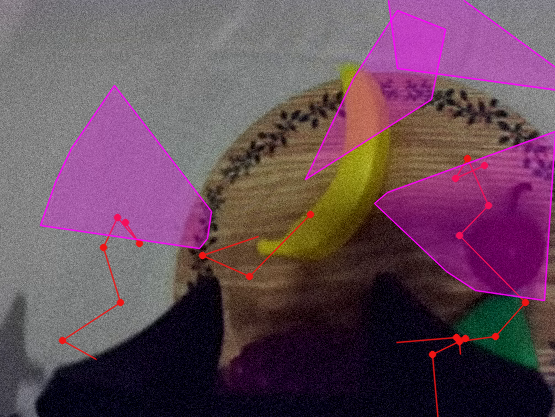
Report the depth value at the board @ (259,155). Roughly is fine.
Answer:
33 centimeters
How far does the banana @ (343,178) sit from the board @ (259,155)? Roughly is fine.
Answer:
9 centimeters
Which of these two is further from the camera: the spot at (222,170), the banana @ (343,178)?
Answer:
The spot at (222,170)
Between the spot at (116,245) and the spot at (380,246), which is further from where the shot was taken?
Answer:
The spot at (116,245)
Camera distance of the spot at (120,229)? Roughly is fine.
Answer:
39 centimeters
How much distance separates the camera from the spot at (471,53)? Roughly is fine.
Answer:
30 centimeters
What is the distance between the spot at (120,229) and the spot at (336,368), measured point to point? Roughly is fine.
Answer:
25 centimeters
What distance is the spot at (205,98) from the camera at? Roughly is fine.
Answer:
39 centimeters
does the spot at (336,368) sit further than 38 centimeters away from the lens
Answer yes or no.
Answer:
No
